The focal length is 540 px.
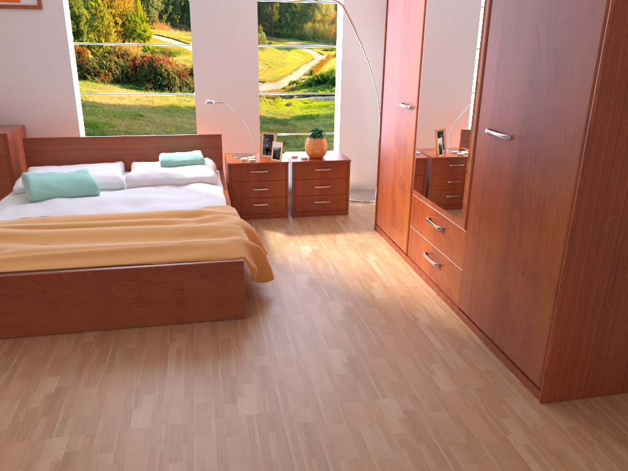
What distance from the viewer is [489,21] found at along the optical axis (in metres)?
2.21

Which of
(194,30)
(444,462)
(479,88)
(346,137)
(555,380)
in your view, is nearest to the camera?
(444,462)

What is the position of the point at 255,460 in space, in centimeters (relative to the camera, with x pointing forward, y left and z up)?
(171, 18, -71)

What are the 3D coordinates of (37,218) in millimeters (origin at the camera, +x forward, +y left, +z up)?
(2898, 1472, 93)

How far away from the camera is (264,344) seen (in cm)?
236

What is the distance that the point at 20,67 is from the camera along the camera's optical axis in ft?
13.1

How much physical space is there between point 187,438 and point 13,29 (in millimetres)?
3493

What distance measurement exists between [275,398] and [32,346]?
1.11 metres

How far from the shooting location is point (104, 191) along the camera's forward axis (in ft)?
11.8

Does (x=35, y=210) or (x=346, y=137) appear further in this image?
(x=346, y=137)

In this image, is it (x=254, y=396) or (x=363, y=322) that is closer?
(x=254, y=396)

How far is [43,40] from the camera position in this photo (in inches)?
157

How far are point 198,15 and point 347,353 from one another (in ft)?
9.90

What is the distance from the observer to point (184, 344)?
7.72ft

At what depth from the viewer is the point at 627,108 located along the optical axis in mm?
1661

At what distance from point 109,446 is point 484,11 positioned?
2157mm

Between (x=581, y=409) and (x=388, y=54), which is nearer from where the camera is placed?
(x=581, y=409)

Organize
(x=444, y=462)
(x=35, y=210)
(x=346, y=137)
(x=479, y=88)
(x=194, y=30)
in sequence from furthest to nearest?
(x=346, y=137), (x=194, y=30), (x=35, y=210), (x=479, y=88), (x=444, y=462)

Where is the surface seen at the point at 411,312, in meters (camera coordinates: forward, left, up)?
(2.66, -0.48, -0.38)

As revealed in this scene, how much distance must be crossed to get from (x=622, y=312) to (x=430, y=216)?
1144mm

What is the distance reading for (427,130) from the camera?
2.85 meters

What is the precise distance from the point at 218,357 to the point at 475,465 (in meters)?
1.08

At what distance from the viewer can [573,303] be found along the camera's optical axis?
1.87m
